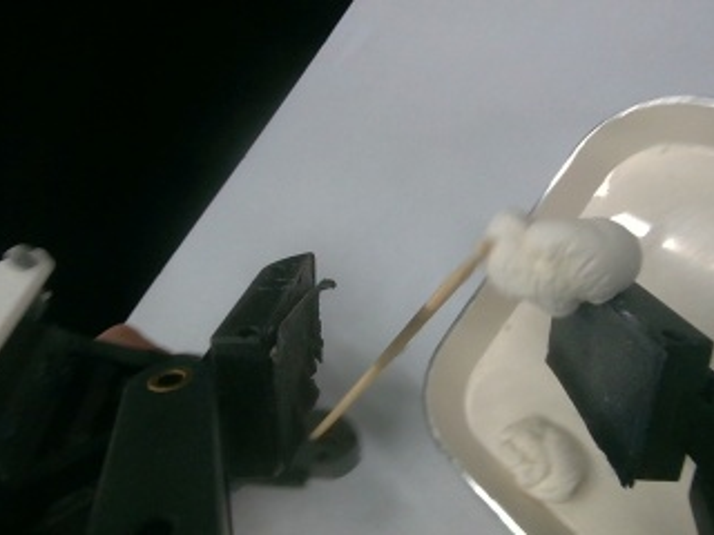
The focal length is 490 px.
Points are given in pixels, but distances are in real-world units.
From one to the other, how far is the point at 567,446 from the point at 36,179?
77.2cm

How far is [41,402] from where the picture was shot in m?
0.161

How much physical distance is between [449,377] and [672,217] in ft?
0.324

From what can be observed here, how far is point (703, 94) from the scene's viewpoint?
176 mm

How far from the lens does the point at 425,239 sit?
24.3 cm

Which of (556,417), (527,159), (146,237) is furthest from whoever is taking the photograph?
(146,237)

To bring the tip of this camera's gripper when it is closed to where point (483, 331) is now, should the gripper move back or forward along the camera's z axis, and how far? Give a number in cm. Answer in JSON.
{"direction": "forward", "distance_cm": 7.5}

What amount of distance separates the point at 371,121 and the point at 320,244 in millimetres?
91

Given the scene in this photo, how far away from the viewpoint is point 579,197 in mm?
184

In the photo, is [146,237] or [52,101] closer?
[52,101]

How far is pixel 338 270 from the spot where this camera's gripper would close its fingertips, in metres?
0.170

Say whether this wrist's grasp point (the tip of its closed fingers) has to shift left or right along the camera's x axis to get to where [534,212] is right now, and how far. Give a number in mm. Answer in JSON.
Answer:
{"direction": "right", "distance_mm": 52}

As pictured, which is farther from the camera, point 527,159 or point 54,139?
point 54,139

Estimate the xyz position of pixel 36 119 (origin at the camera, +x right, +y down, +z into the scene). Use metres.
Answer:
(-0.424, -0.198, 0.668)

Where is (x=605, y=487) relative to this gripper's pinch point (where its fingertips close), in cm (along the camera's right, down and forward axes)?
(6.1, 5.9, 3.2)

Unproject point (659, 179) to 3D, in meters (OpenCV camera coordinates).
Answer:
(0.112, -0.033, 0.172)

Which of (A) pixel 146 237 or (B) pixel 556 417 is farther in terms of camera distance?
(A) pixel 146 237

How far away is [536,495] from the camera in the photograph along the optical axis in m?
0.155

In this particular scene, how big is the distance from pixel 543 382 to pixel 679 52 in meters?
0.147

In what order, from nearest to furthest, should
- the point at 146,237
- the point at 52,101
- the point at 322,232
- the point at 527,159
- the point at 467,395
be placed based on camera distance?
1. the point at 467,395
2. the point at 527,159
3. the point at 322,232
4. the point at 52,101
5. the point at 146,237

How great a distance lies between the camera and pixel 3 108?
2.164 feet

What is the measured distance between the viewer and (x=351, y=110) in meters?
0.347

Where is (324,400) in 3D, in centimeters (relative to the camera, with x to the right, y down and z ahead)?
(-1.6, 6.6, 24.3)

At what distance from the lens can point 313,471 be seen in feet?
0.533

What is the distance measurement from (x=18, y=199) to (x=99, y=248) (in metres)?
0.120

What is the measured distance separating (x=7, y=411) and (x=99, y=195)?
648 mm

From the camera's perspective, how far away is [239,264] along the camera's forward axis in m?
0.360
